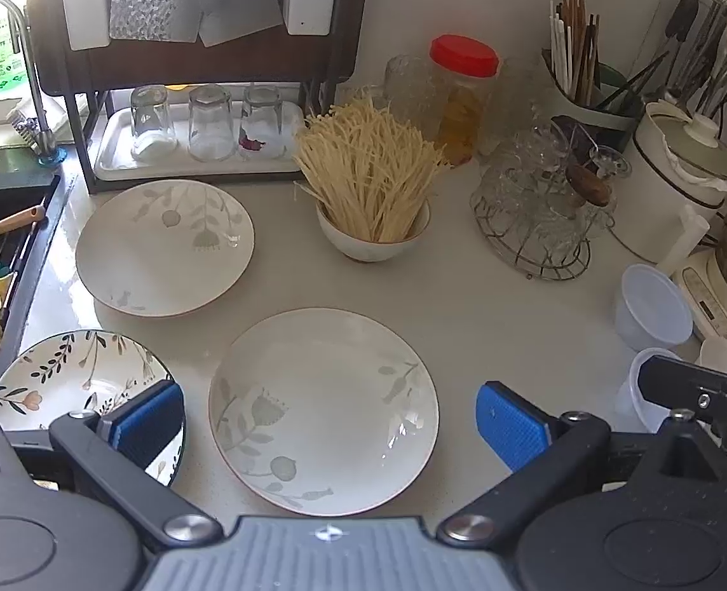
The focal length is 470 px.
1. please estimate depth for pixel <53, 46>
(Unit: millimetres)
345 mm
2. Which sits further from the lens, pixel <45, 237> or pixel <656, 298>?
pixel <656, 298>
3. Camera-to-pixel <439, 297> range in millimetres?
503 mm
